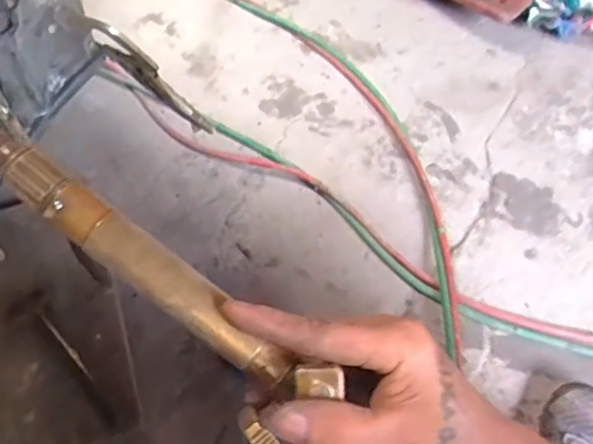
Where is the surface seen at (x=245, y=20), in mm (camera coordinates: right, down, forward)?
(-112, -438, 1291)

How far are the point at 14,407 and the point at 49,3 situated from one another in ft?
1.822

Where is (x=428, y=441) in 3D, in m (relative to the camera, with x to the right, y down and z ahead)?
(0.061, 0.103, 0.282)

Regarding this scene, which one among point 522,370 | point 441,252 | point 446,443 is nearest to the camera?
point 446,443

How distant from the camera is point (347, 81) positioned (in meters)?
1.191

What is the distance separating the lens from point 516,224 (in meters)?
1.048

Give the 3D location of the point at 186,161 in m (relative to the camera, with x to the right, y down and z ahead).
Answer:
(-0.196, -0.108, 1.042)

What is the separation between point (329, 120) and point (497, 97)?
32.4 cm

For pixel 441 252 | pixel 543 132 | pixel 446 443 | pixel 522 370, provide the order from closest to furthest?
pixel 446 443 < pixel 522 370 < pixel 441 252 < pixel 543 132

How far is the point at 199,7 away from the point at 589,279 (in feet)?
3.120

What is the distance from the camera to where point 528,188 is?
107.1cm

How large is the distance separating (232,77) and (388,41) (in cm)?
32.9

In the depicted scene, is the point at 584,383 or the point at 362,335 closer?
the point at 362,335

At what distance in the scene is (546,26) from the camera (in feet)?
4.173

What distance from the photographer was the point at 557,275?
38.79 inches

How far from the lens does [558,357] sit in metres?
0.908

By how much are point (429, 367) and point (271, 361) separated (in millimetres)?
78

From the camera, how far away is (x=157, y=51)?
3.949 ft

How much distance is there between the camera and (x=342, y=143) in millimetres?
1093

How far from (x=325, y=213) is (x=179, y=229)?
253 millimetres

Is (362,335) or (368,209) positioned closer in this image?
(362,335)

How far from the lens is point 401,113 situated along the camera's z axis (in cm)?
115.2

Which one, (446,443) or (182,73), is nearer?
(446,443)
